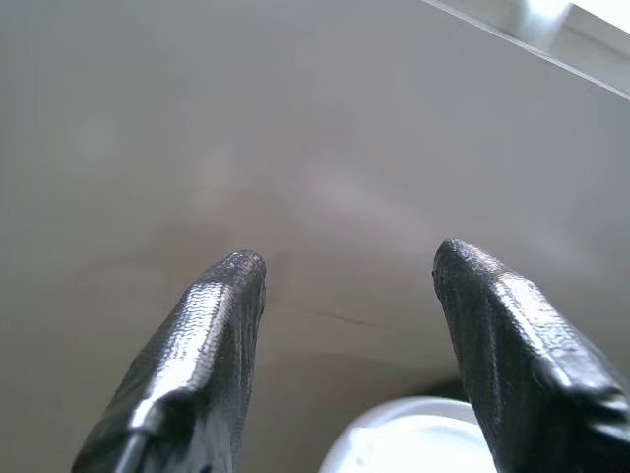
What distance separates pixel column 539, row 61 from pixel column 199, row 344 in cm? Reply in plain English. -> The real-world distance between pixel column 539, row 61 and pixel column 199, row 344 is approximately 26.7 centimeters.
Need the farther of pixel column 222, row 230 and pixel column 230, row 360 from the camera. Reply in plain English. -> Given pixel column 222, row 230 and pixel column 230, row 360, the farther one from the lens is pixel column 222, row 230.
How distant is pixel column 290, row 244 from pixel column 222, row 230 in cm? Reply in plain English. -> The 3D distance between pixel column 222, row 230 and pixel column 290, row 244 comes to 4.8 centimeters.
